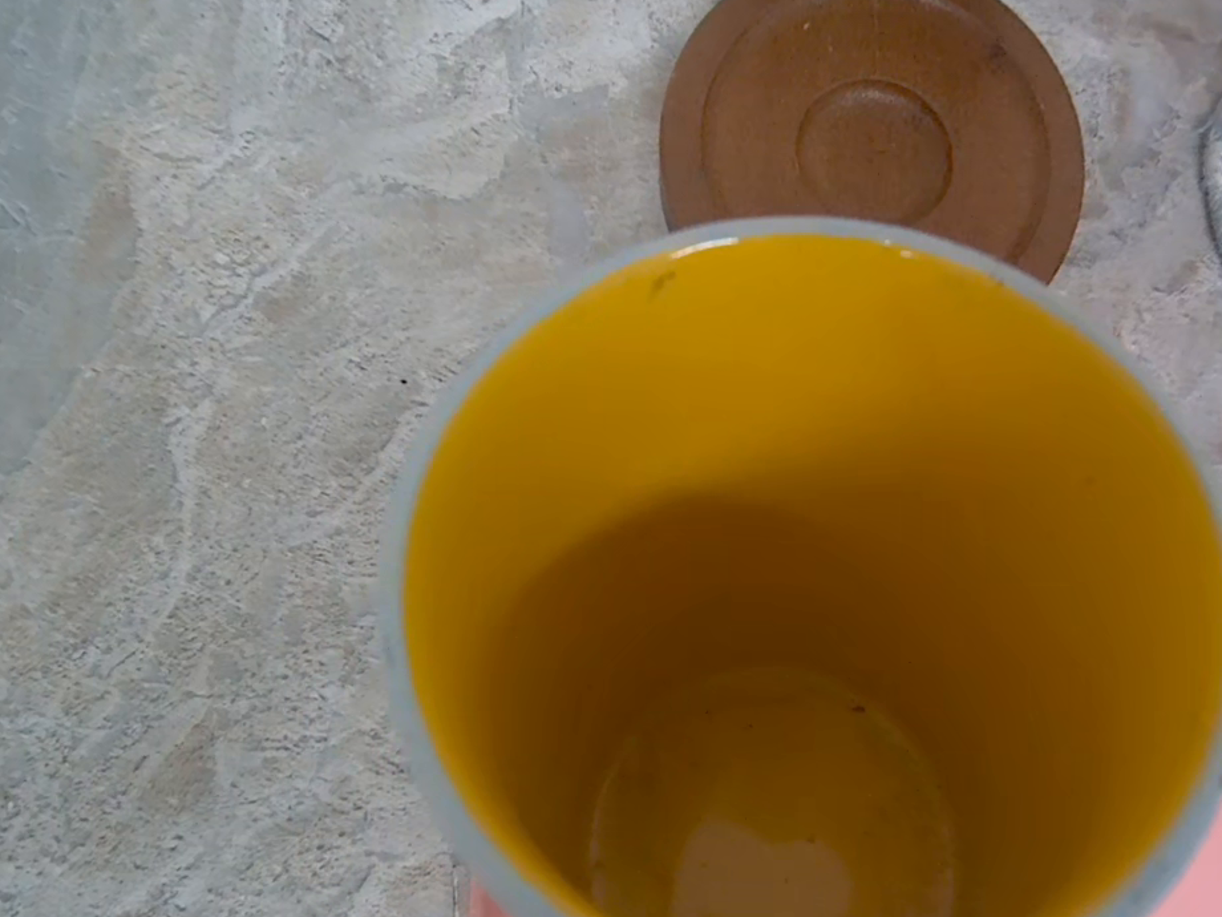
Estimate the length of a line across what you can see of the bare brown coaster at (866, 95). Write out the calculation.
True size ~ 10.7 cm
Edges: (673, 73), (1080, 132)
Apparent size = sqrt((1080 - 673)**2 + (132 - 73)**2) = 411 px
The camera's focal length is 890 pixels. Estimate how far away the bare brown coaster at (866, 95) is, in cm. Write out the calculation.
Depth = focal length * true size / apparent size = 890 * 10.7 / 411 = 23.2 cm
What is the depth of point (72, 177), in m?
0.225
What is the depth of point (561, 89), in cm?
23.8
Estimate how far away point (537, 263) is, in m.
0.229
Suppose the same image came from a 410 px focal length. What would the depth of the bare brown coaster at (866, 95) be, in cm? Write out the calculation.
Depth = focal length * true size / apparent size = 410 * 10.7 / 411 = 10.7 cm
